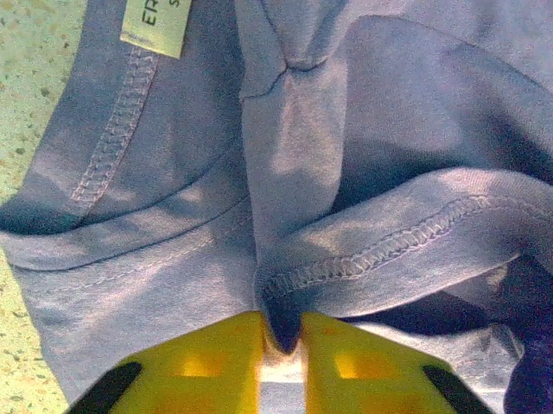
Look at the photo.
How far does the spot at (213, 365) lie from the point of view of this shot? Approx. 71 millimetres.
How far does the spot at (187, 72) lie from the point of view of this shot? Approx. 96 millimetres.
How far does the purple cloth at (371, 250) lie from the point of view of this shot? Approx. 94 millimetres.
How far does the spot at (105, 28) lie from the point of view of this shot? Approx. 90 millimetres.
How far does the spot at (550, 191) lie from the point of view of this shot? Approx. 95 millimetres.
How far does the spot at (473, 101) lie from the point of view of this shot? Approx. 99 millimetres.
